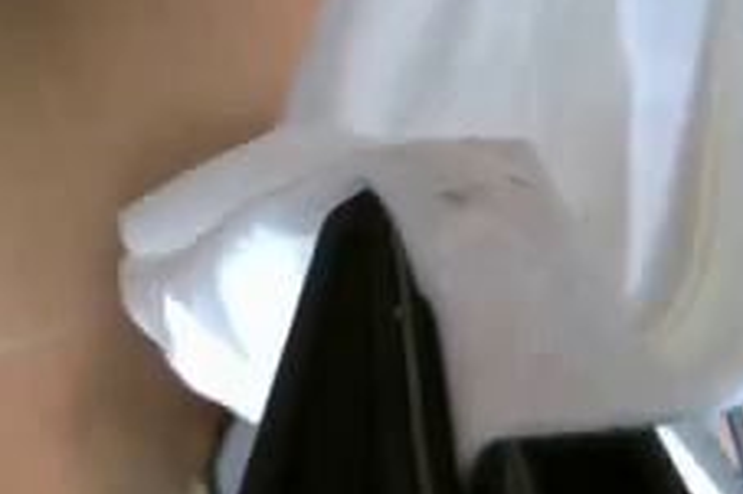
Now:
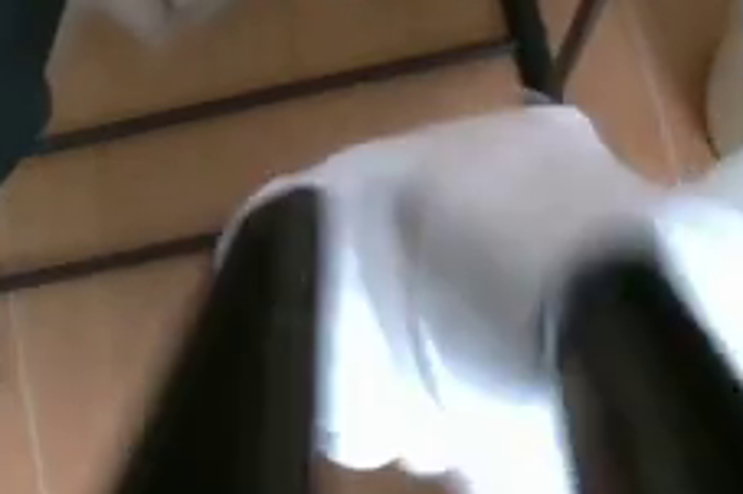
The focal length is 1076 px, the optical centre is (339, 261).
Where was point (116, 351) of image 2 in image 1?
out of view
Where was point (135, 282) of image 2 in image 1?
out of view
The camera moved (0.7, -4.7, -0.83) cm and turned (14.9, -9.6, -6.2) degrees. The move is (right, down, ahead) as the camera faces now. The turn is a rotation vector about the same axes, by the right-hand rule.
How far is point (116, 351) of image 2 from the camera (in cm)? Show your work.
Same point in image 1: out of view, so can't triangulate
Depth by eye: about 133.1 cm
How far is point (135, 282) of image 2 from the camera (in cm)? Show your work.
Same point in image 1: out of view, so can't triangulate
Depth by eye: about 135.3 cm
